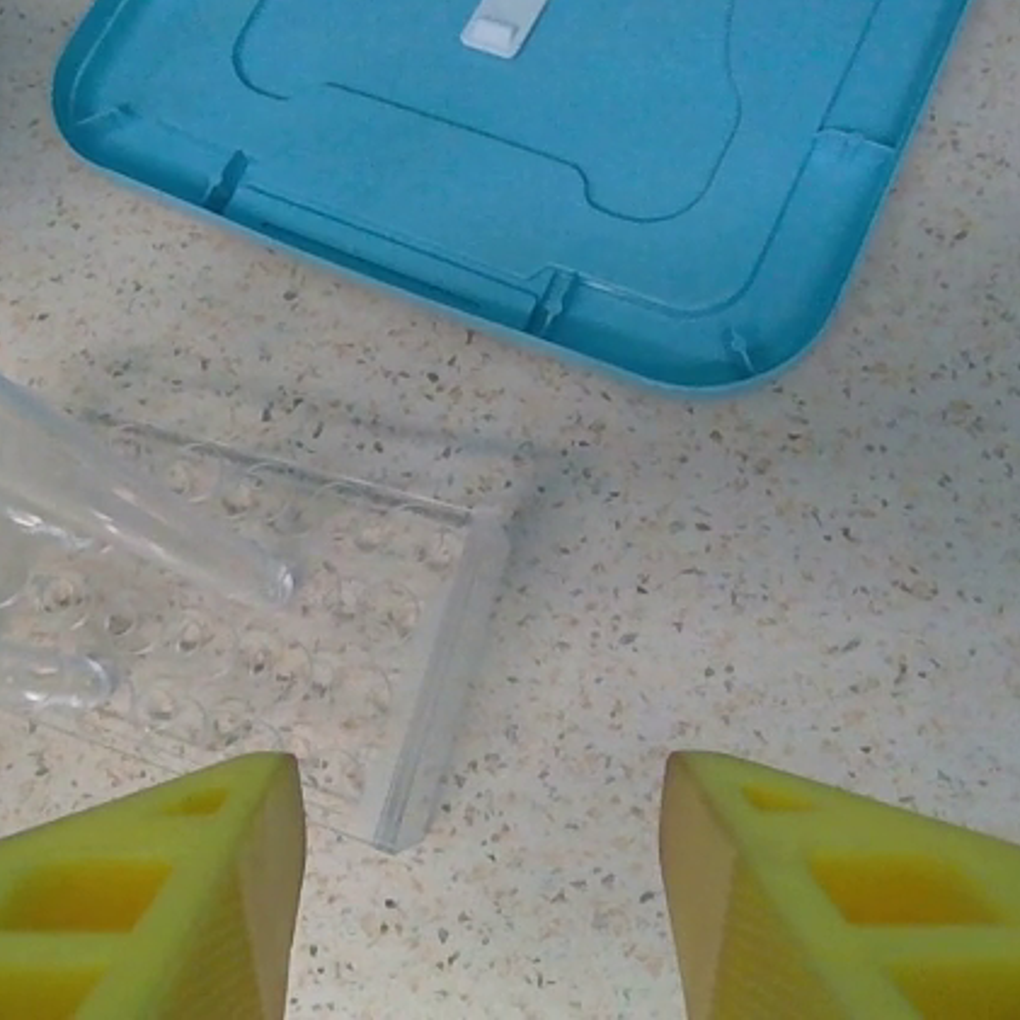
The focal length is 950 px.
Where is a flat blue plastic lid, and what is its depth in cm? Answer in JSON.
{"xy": [585, 76], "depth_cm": 27.9}
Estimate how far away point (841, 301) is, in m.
0.253
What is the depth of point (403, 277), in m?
0.267
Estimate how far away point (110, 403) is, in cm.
27.4
